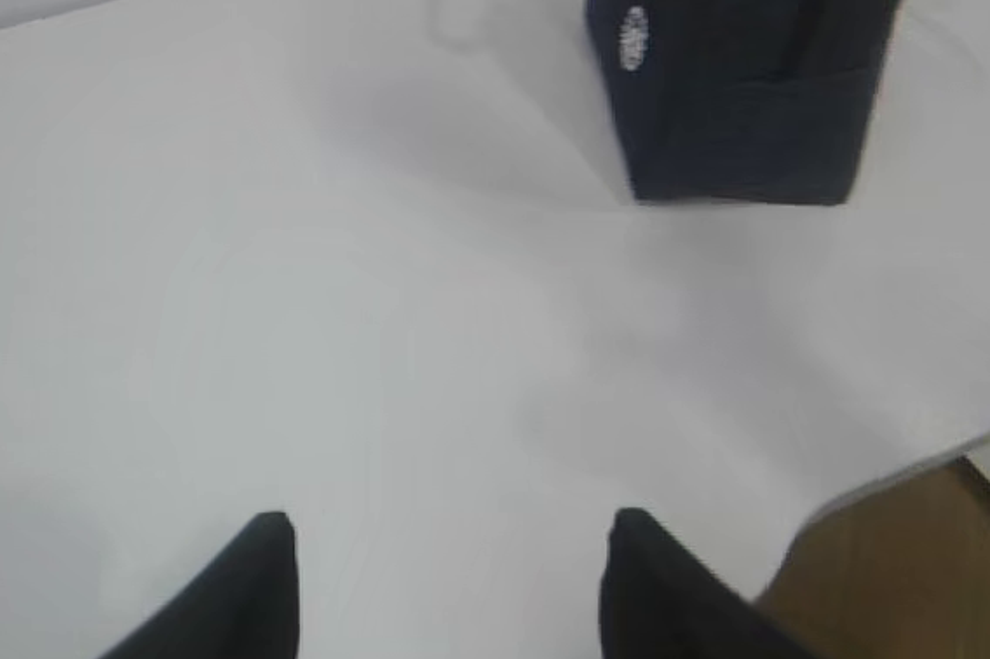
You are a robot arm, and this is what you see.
1. Compute the distance from the fingertips to the bag near (739,60).
0.380 metres
